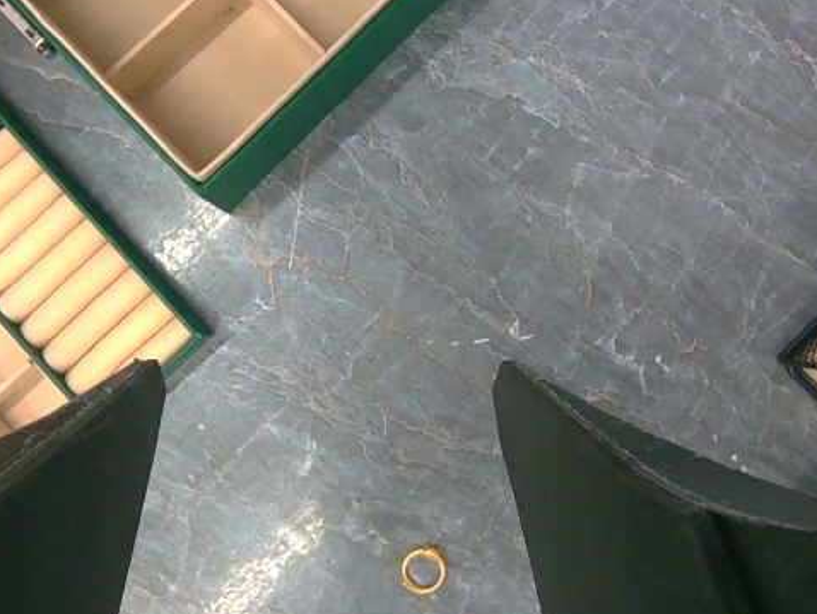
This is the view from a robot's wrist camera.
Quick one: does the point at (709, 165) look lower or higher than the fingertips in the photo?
higher
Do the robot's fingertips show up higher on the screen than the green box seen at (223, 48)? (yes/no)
no
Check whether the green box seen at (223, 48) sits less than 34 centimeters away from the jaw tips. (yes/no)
yes
